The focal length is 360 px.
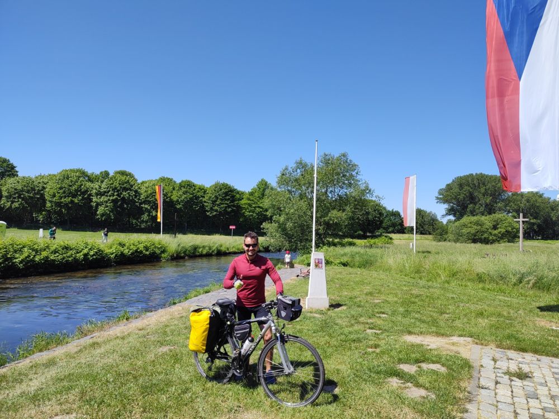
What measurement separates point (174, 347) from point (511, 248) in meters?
36.2

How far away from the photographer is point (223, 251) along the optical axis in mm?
38844

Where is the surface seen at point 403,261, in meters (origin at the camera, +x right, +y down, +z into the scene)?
(6.24, 2.61, 17.92)

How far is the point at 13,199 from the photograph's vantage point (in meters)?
57.2

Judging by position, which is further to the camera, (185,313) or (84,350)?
(185,313)

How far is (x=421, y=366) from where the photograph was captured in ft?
16.1

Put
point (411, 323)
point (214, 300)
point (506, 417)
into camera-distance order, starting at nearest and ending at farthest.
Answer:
point (506, 417) → point (411, 323) → point (214, 300)

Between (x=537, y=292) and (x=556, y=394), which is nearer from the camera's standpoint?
(x=556, y=394)

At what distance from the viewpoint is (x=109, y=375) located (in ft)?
15.4

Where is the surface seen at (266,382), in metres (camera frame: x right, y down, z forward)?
(-0.15, 1.93, 3.97)

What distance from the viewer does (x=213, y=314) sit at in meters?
4.14

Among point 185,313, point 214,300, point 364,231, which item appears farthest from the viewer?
point 364,231

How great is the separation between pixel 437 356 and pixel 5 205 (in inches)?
2701

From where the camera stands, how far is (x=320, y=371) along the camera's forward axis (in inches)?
147

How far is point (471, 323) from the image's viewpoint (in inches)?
292

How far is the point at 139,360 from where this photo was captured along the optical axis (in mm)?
5320

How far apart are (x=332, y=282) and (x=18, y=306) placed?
10979mm

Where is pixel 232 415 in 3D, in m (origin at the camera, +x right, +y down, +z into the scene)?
(-0.48, 2.08, 3.59)

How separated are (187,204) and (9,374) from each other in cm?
6653

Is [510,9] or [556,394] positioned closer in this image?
[556,394]

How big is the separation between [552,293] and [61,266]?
2401cm

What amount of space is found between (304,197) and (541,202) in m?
66.3

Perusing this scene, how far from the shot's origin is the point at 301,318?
780 centimetres
